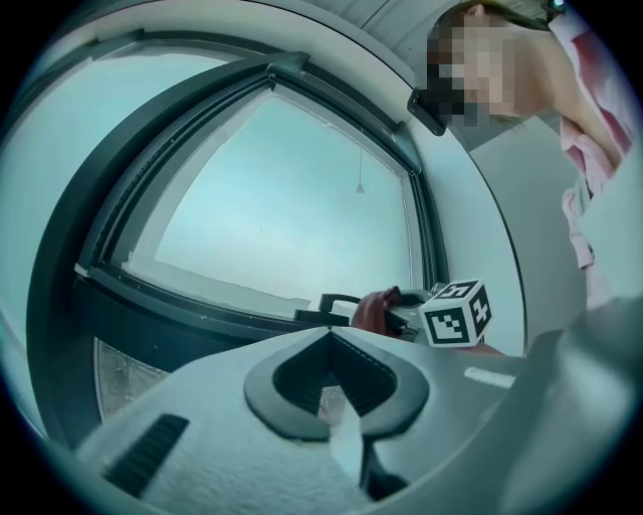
Q1. Please give distance of the cloth at 374,308 from the spot at 231,182. Measure in m. Answer in JSON.
A1. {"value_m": 0.384}

Q2. Please give distance of the spot at 284,121 from the spot at 315,150. Measure in m. Answer in JSON.
A2. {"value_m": 0.156}

Q3. Please give distance of the spot at 191,265 from the spot at 366,199. Measure in m. Answer in JSON.
A3. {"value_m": 0.518}

Q4. Please give distance of the spot at 345,189 from the spot at 294,135. Measure in m. Answer in JSON.
A4. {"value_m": 0.245}

Q5. Would you say the cloth at 374,308 sits under 0.38 m away from the camera? Answer in JSON.
A5. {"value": true}

Q6. Depth to the spot at 315,150, please. Measure in m. Answer in JSON.
A6. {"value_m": 0.441}

Q7. Which sits further from the lens, the spot at 294,135 or the spot at 191,265? Answer in JSON.
A7. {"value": "spot at 294,135"}

Q8. What's the depth of the spot at 366,199 in this frame, in m? Answer in JSON.
A8. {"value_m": 0.502}

